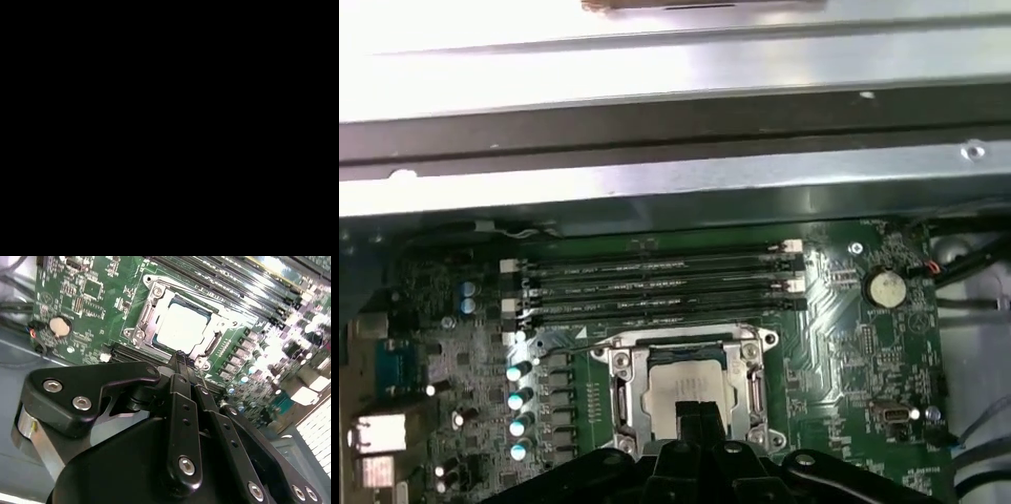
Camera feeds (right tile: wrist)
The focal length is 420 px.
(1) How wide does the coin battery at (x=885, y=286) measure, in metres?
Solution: 0.022
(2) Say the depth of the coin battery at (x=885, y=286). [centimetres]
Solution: 22.6
